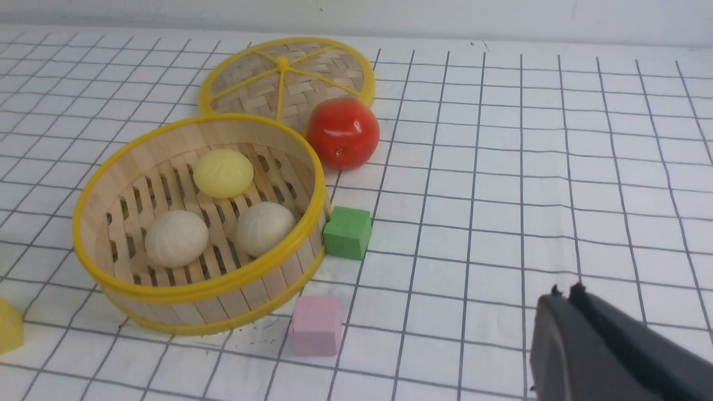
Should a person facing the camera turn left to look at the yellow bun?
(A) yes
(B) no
B
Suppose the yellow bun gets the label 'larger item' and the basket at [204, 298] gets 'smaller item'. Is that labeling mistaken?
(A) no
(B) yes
B
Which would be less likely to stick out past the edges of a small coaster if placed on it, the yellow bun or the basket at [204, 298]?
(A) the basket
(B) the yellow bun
B
